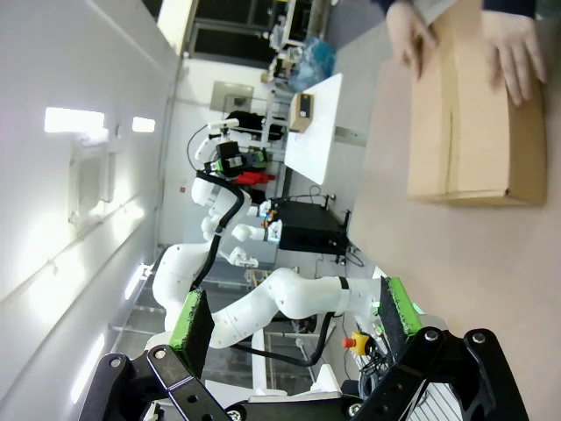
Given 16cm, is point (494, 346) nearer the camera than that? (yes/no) Yes
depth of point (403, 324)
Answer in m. 0.107
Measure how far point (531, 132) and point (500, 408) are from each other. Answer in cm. 42.5
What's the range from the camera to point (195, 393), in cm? 7.9
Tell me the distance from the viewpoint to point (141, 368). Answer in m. 0.095
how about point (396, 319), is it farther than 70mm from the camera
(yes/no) Yes
